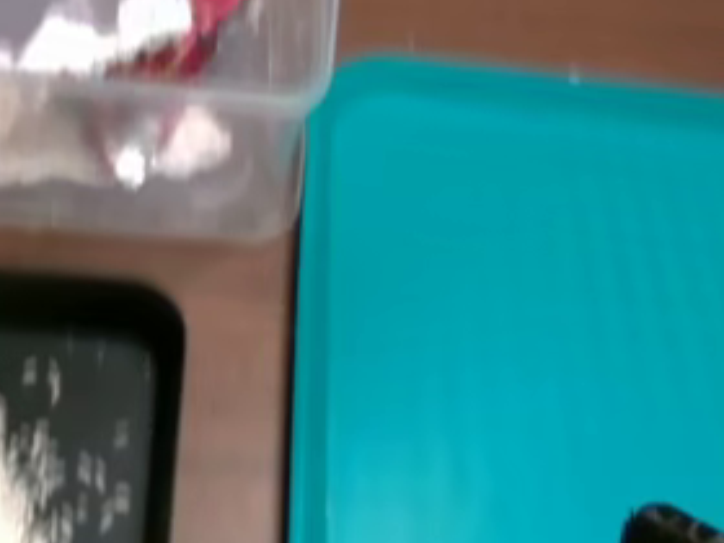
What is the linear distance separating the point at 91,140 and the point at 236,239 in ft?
0.304

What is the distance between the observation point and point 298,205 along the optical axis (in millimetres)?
403

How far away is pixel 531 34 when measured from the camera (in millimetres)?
511

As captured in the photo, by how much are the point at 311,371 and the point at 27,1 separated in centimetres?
26.1

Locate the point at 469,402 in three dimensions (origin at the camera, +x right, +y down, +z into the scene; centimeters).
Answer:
(4.5, 5.7, 38.3)

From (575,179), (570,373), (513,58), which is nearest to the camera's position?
(570,373)

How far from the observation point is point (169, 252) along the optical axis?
38.7cm

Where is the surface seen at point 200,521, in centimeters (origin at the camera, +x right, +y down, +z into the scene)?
(-6.5, 9.9, 33.3)

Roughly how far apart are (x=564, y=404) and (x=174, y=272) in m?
0.184

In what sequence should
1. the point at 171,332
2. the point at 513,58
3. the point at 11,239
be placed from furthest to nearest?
1. the point at 513,58
2. the point at 11,239
3. the point at 171,332

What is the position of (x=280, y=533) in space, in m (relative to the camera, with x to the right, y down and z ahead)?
(-0.033, 0.105, 0.339)

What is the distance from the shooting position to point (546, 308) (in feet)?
1.365

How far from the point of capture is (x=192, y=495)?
33.7cm

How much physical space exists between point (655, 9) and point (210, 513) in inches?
16.17

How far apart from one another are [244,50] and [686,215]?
24.5cm

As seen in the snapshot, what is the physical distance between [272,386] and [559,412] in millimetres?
127

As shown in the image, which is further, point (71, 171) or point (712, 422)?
point (712, 422)

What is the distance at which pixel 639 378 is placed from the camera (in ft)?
1.342

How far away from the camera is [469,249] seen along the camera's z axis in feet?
1.384

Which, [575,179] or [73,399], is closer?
[73,399]

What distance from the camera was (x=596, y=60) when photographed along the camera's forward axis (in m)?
0.512

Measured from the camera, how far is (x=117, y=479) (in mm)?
329

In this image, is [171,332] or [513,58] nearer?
[171,332]
